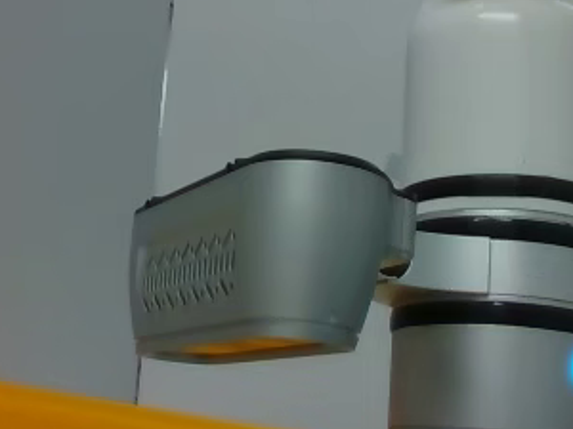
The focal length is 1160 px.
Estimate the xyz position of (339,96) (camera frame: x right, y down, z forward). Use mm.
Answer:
(42, -94, 930)

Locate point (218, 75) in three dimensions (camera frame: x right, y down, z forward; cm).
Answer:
(-5.5, -11.3, 93.9)

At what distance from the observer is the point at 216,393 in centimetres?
93.9

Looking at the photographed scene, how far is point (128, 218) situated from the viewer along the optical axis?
2.954ft

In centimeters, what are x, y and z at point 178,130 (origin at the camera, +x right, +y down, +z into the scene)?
(-8.8, -6.9, 94.1)

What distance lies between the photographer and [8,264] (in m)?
0.748

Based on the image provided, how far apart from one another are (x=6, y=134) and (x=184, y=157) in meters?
0.227

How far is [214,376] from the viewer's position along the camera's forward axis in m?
0.939

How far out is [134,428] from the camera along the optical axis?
1.825 feet

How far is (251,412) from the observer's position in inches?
36.89

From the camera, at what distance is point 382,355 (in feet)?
3.046

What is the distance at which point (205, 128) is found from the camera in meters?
0.940

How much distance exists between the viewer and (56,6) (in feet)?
2.567
